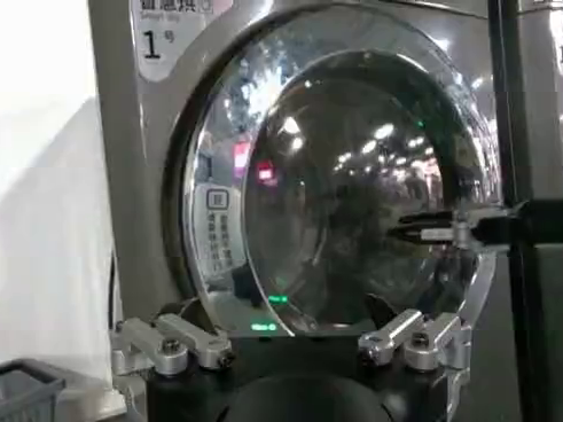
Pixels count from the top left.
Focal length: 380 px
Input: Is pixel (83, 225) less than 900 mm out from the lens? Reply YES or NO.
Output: NO
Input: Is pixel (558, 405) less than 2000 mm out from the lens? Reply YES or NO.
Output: YES
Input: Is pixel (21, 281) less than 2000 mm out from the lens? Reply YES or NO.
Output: YES
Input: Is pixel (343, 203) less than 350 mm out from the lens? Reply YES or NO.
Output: NO
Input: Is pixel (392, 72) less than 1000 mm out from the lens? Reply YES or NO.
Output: YES
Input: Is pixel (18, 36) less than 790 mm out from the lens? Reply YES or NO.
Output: NO
